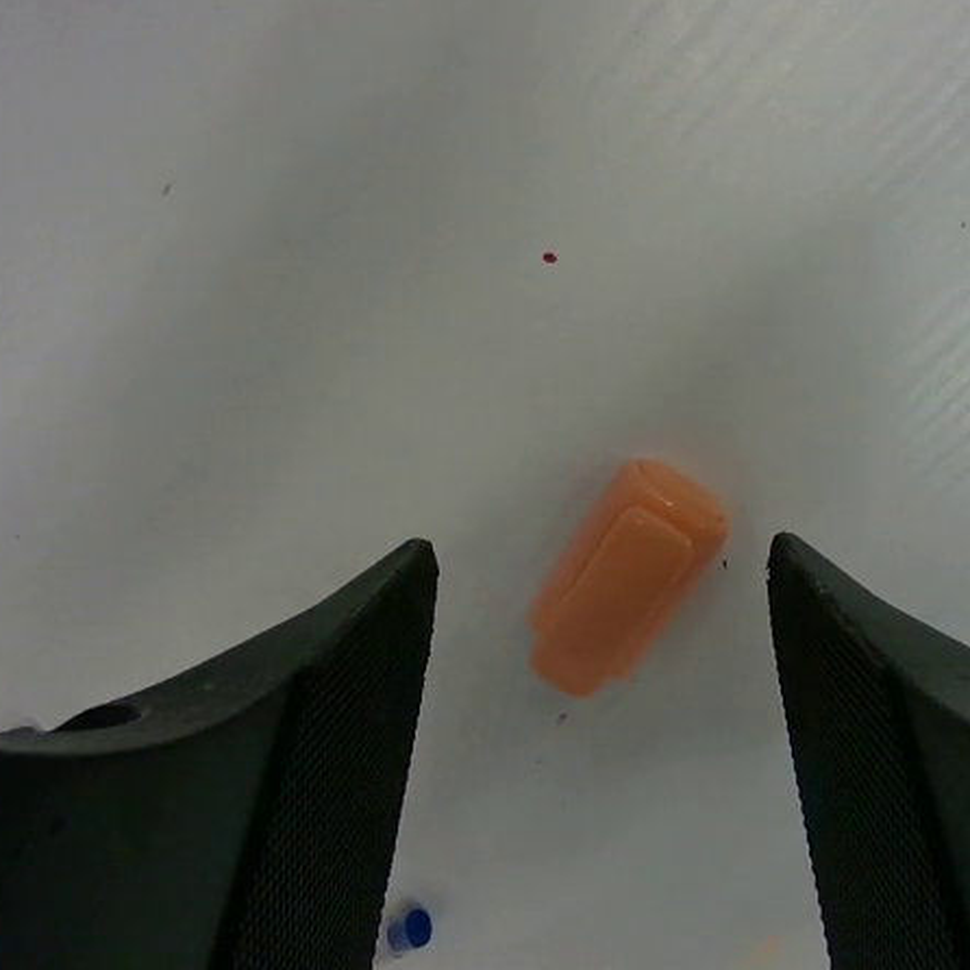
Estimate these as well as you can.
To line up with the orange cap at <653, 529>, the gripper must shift right.
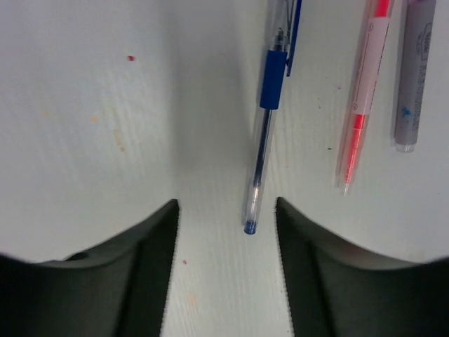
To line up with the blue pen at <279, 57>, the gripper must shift right.
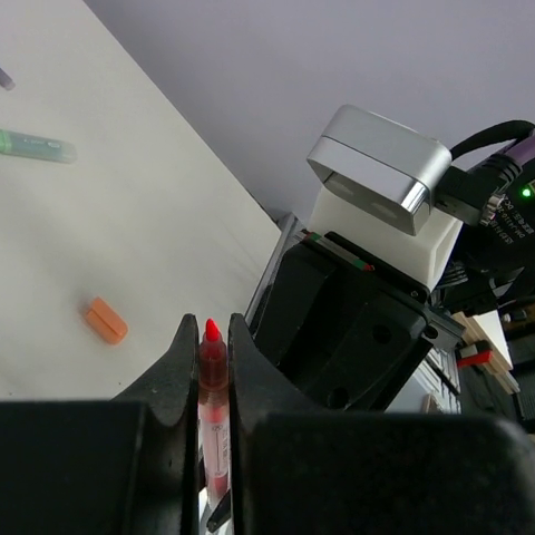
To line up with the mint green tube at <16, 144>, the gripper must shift left.
